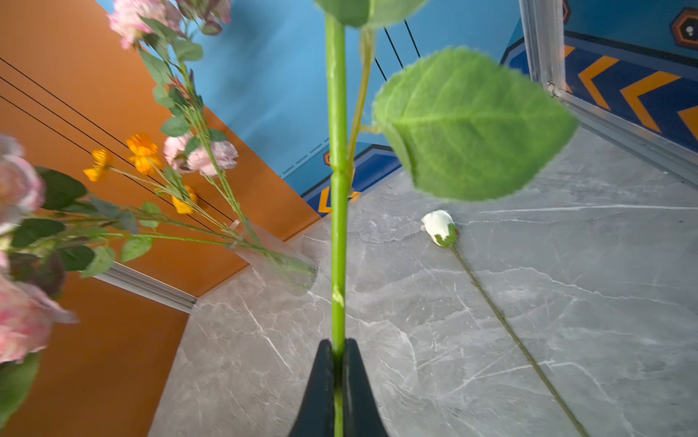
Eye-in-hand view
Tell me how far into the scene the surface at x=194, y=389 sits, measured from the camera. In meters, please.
0.611m or so.
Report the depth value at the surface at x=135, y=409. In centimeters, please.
Its depth is about 67.4cm.
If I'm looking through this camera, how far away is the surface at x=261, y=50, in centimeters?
45.0cm, roughly.
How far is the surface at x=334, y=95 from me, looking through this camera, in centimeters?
Roughly 6.1cm.
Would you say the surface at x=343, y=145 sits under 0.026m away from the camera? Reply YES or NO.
NO.
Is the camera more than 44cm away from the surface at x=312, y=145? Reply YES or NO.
YES.
